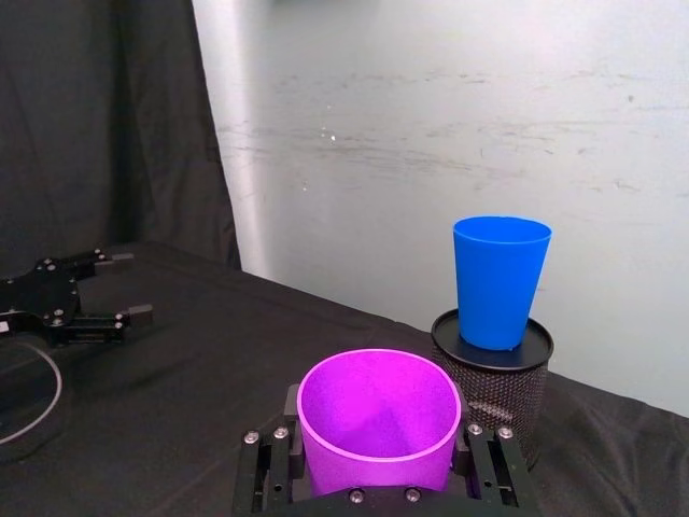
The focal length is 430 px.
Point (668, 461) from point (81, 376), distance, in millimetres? 529
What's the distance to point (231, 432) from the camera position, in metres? 0.359
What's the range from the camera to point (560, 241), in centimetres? 65.1
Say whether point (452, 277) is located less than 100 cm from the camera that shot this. yes
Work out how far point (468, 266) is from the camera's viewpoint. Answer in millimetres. 277
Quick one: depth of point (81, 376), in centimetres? 43.4
